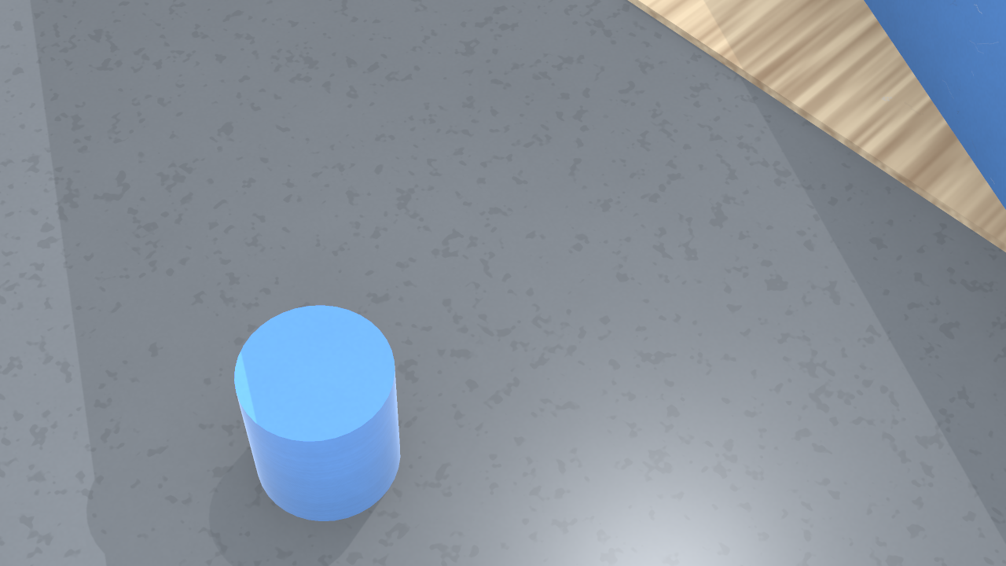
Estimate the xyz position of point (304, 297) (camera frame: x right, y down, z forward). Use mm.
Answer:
(-36, 3, 234)

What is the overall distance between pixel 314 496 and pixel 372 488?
10mm

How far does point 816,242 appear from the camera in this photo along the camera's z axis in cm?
24.6

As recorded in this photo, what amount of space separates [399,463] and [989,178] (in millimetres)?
130

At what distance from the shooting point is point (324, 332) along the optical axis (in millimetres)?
197

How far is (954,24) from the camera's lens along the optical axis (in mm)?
253

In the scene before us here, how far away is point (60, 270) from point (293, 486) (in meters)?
0.07

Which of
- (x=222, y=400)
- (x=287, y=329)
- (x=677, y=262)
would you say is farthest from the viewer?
(x=677, y=262)

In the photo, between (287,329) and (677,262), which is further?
(677,262)

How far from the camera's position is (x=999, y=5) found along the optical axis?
0.24 meters

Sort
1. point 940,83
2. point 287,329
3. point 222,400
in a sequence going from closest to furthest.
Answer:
point 287,329 < point 222,400 < point 940,83

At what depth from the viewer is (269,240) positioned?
24.2 centimetres

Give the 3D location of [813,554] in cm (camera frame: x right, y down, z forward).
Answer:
(5.1, 4.4, 20.8)

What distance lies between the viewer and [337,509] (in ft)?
0.67

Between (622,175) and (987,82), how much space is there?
7.2 centimetres

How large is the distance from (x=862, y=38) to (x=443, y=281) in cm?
11.1

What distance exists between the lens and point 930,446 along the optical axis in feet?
0.72

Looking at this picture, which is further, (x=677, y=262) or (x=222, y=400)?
(x=677, y=262)

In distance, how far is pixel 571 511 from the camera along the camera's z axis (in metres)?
0.21

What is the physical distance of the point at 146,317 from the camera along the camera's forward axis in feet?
0.76

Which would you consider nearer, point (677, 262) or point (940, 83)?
point (677, 262)

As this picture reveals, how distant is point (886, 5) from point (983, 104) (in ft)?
0.12

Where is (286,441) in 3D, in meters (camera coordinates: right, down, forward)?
(-0.032, 0.023, 0.187)
